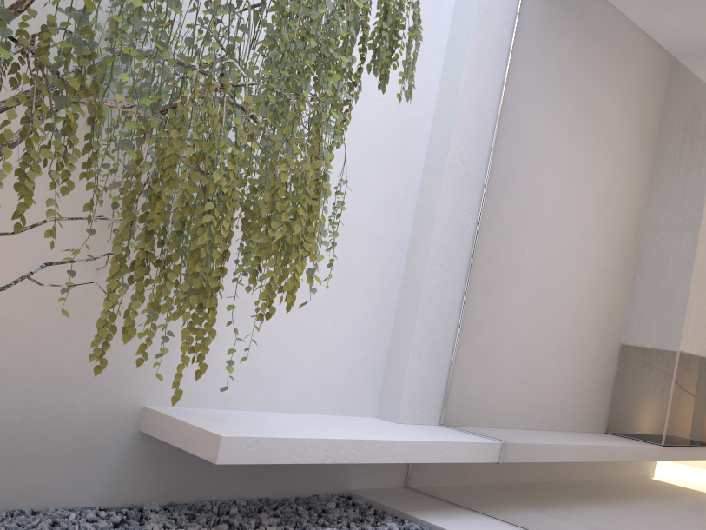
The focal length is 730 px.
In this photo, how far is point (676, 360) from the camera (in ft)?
9.49

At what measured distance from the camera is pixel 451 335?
4050 millimetres

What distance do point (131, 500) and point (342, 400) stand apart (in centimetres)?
103

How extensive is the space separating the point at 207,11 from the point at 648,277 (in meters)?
2.10

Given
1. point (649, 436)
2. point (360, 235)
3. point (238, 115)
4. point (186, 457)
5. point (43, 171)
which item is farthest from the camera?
point (360, 235)

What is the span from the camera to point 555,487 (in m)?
3.28

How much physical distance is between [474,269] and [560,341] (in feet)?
2.56

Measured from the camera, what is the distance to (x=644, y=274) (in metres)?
3.12

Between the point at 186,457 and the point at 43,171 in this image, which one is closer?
the point at 43,171

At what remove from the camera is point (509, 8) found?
419 centimetres

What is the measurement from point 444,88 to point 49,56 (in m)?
1.81

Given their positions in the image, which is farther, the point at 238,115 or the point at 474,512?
the point at 474,512

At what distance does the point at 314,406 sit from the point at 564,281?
1379 mm

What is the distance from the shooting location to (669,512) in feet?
9.05

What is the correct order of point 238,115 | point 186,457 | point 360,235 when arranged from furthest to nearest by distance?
point 360,235 → point 186,457 → point 238,115

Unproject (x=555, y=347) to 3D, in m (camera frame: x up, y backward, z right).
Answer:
(-0.39, -3.47, 0.96)

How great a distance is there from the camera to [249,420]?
3297mm

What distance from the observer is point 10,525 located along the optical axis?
2.92 m

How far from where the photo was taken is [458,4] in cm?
419

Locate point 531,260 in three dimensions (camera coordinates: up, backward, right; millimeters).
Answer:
(36, -3728, 887)

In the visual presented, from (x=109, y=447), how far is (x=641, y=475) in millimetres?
2187

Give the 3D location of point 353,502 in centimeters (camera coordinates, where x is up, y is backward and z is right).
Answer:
(-119, -375, 1)
